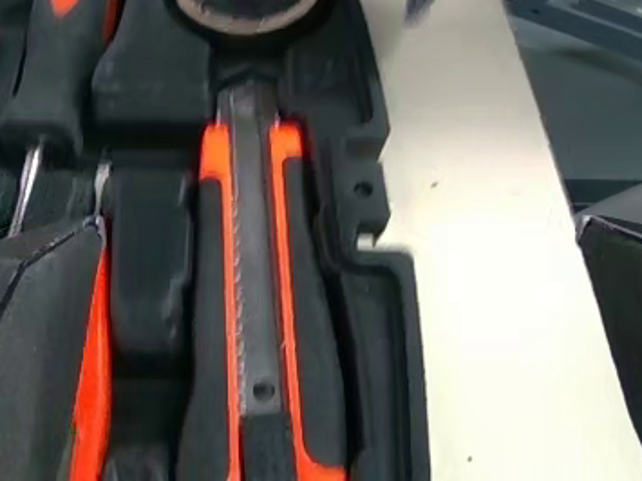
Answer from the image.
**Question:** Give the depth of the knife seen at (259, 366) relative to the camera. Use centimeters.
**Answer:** Roughly 16.4 centimeters.

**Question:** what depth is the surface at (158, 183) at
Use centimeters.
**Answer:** Roughly 18.6 centimeters.

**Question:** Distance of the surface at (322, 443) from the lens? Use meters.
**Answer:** Roughly 0.155 meters.

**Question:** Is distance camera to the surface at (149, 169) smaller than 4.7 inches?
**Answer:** Nope.

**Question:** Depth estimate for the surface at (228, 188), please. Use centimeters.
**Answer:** Roughly 18.9 centimeters.

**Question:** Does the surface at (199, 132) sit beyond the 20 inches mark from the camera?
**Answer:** Nope.

